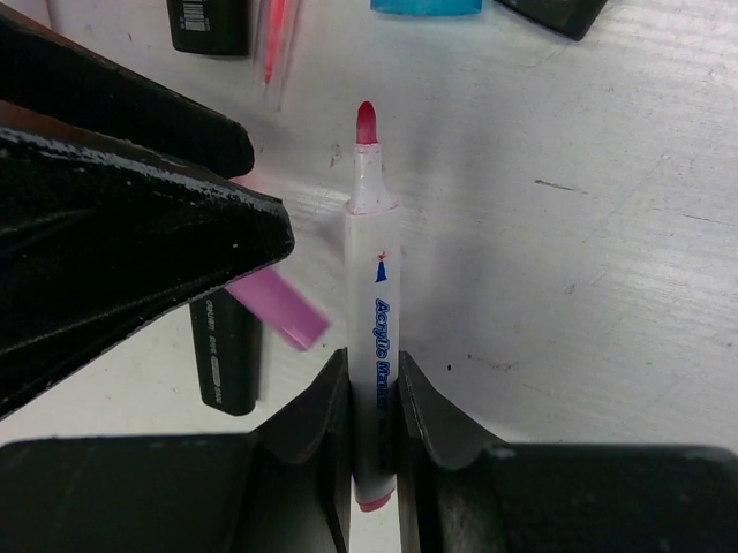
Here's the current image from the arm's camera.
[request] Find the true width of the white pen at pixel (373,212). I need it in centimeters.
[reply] 1 cm
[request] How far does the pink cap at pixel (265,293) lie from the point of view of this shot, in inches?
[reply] 5 in
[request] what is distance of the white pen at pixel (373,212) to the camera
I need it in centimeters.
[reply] 9 cm
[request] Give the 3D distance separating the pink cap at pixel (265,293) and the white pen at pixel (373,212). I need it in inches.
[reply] 2 in
